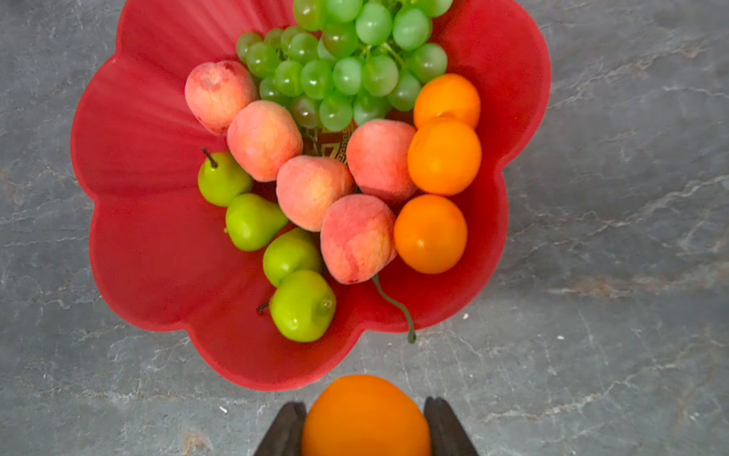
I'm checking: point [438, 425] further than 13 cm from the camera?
no
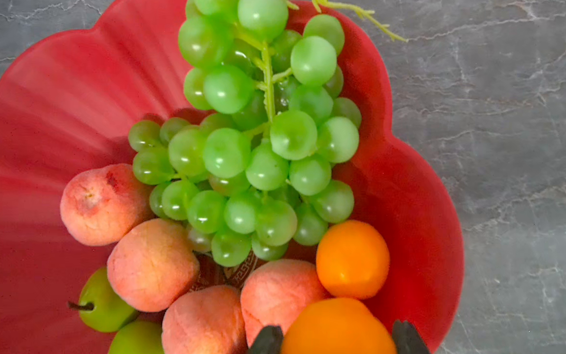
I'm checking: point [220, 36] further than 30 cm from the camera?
no
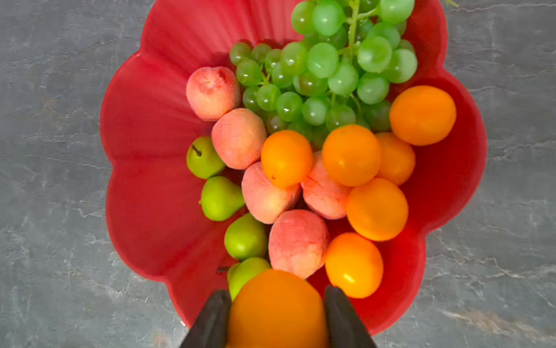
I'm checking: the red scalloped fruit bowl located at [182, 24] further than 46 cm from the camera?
no
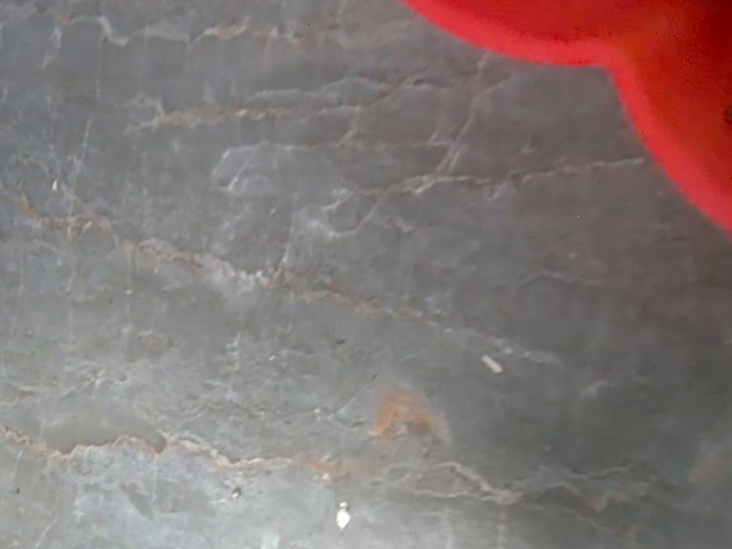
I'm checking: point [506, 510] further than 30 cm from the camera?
no
